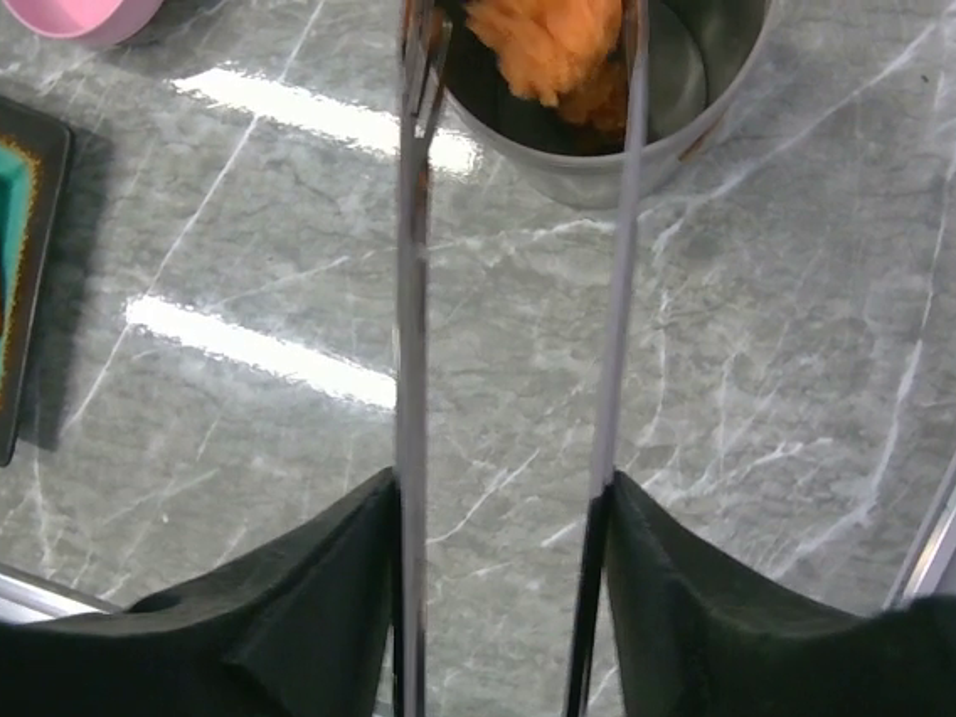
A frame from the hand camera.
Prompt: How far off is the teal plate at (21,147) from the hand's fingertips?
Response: about 15.0 in

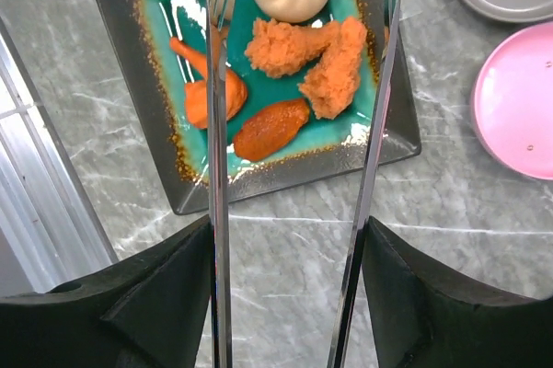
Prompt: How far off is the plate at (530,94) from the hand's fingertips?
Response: about 9.3 in

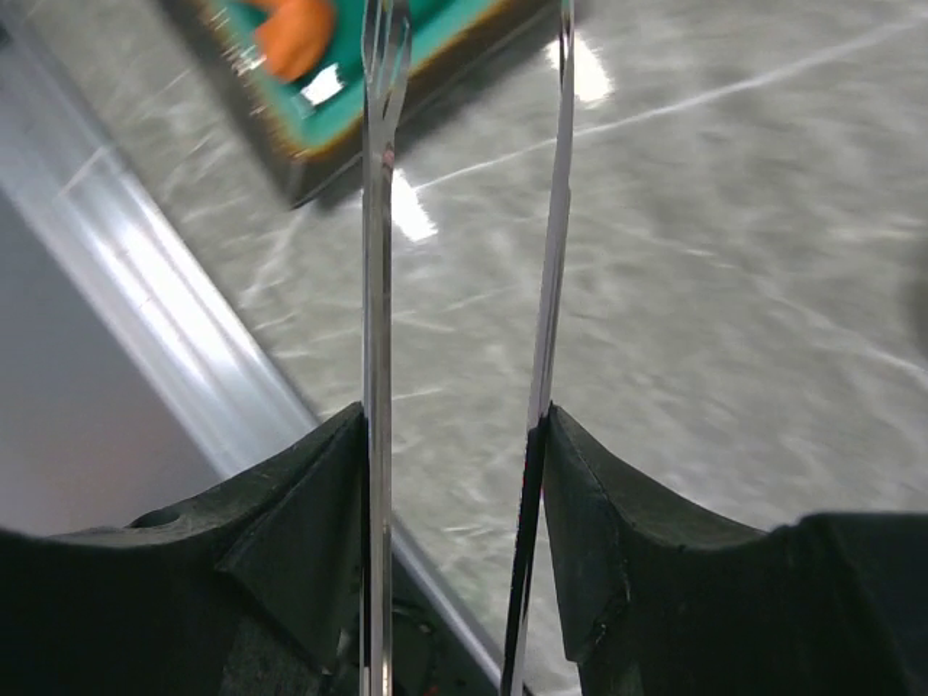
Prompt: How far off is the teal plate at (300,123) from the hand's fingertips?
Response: about 10.5 in

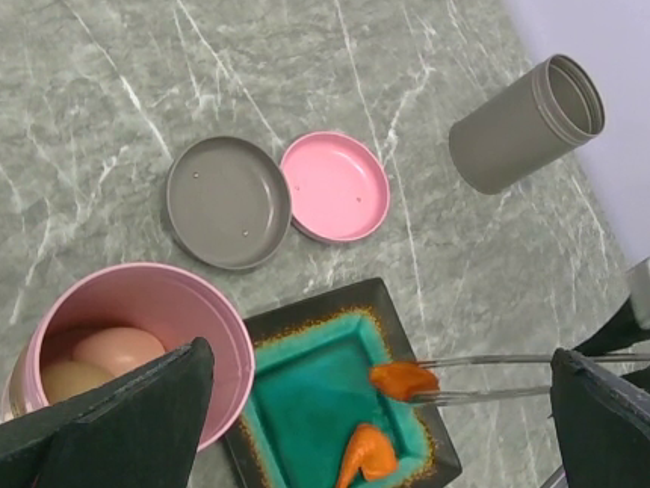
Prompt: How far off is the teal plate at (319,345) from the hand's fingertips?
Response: about 15.1 in

